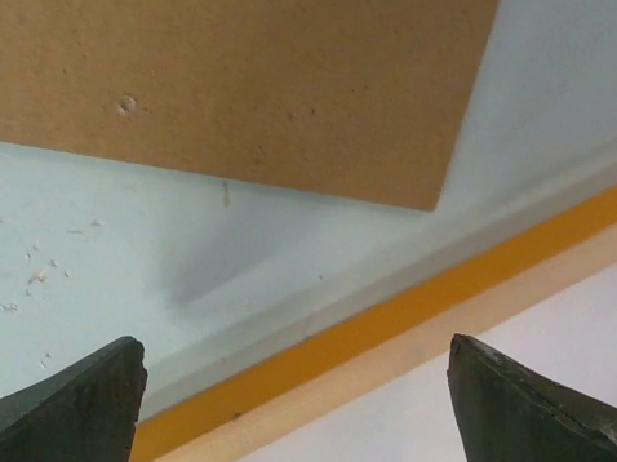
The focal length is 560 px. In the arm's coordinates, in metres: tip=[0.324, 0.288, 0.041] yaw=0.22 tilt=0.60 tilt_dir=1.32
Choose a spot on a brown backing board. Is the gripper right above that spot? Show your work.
Brown backing board: pixel (266, 76)
Where the gripper would land: (271, 312)
Offset right in the image ≈ -0.002 m
Offset up in the image ≈ 0.068 m
Image right, in the arm's axes = (cos(yaw), sin(yaw)) = (cos(0.22), sin(0.22)) = (0.976, 0.218)
Image up, in the arm's axes = (-sin(yaw), cos(yaw)) = (-0.218, 0.976)
Move = offset right × image right + offset up × image up = -0.002 × (0.976, 0.218) + 0.068 × (-0.218, 0.976) = (-0.017, 0.066) m
New position = tip + move = (0.324, 0.288) + (-0.017, 0.066) = (0.307, 0.354) m
Length of the move = √((-0.017)² + 0.066²) = 0.068 m
Lined up (within 0.02 m)? 0.068 ≥ 0.02, so no
